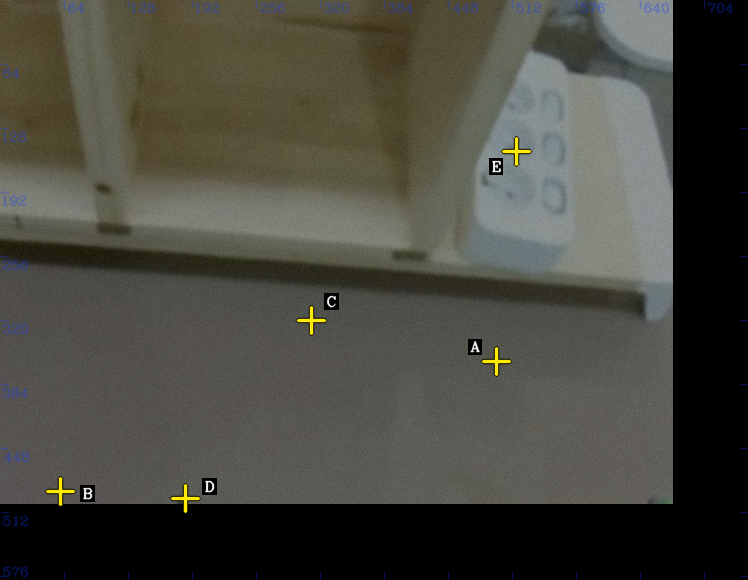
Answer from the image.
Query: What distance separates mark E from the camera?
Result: approx. 555mm
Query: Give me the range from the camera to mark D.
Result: approx. 493mm
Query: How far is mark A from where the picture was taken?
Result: approx. 571mm
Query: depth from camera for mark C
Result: approx. 568mm
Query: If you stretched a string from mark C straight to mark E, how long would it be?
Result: approx. 182mm
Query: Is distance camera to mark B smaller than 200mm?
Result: no
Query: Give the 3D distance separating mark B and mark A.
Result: approx. 307mm
